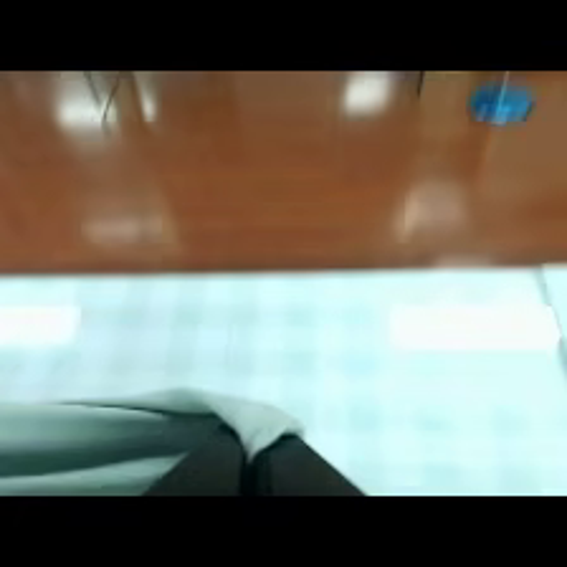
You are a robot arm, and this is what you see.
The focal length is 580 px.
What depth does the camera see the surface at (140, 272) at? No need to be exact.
Approx. 83 centimetres
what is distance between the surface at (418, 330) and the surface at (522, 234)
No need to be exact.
Approx. 22 centimetres
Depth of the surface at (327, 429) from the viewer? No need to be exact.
Approx. 66 centimetres
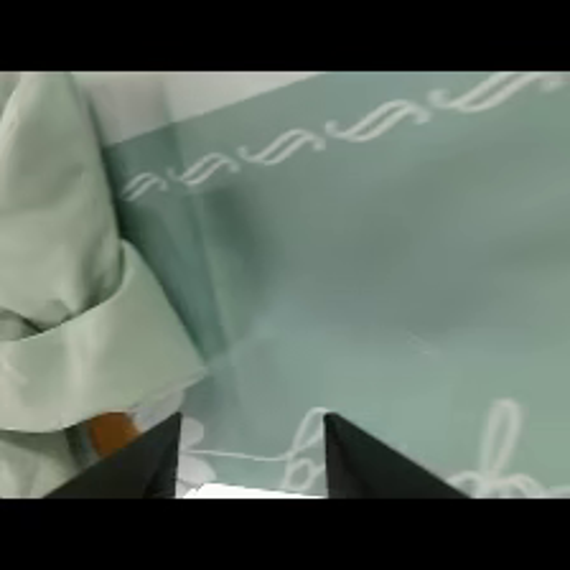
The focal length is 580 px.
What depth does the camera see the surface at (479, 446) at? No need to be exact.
Approx. 19 centimetres
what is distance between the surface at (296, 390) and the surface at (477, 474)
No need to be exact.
Approx. 7 centimetres
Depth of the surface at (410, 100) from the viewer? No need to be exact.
Approx. 18 centimetres
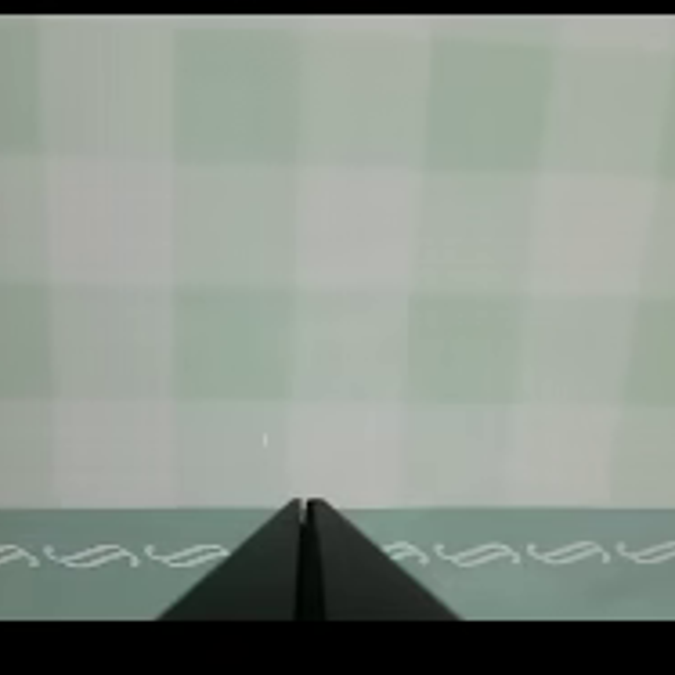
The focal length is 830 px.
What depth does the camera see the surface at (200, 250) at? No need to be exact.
Approx. 28 centimetres
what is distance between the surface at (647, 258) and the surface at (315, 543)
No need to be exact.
Approx. 19 centimetres
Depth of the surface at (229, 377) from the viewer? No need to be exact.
Approx. 29 centimetres
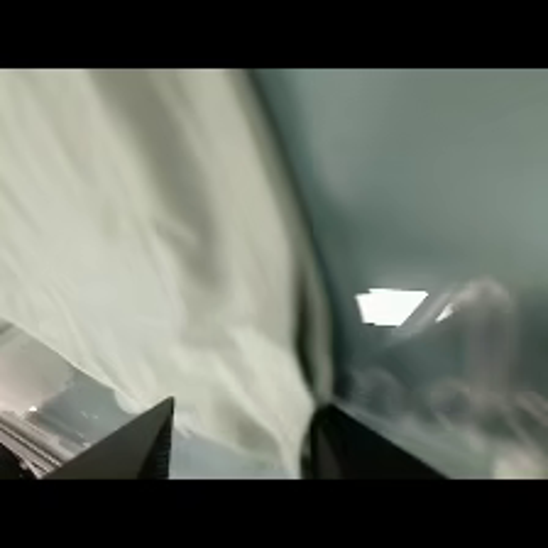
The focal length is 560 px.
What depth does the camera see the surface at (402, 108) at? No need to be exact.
Approx. 11 centimetres
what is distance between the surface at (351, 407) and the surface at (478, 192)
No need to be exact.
Approx. 9 centimetres
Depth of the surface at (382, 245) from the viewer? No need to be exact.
Approx. 13 centimetres
